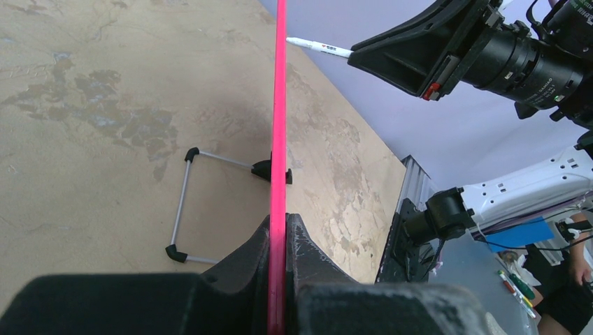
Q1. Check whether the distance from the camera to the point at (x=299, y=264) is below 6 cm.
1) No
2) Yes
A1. 1

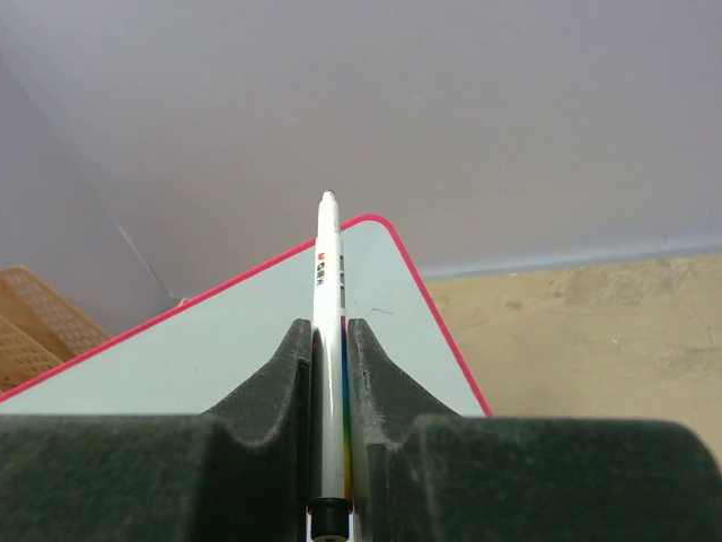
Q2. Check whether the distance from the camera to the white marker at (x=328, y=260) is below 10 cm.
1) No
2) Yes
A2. 1

